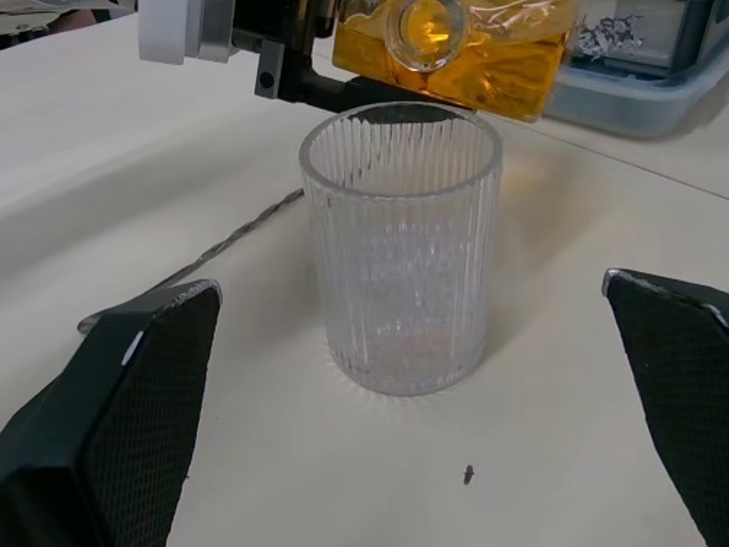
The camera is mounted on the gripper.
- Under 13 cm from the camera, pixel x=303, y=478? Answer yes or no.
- No
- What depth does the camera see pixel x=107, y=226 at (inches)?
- 12.7 in
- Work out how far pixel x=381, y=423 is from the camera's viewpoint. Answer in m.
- 0.217 m
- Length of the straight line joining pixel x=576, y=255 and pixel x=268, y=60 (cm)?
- 17.1 cm
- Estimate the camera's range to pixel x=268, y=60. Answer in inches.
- 8.9 in
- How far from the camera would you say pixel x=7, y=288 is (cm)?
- 28.5 cm
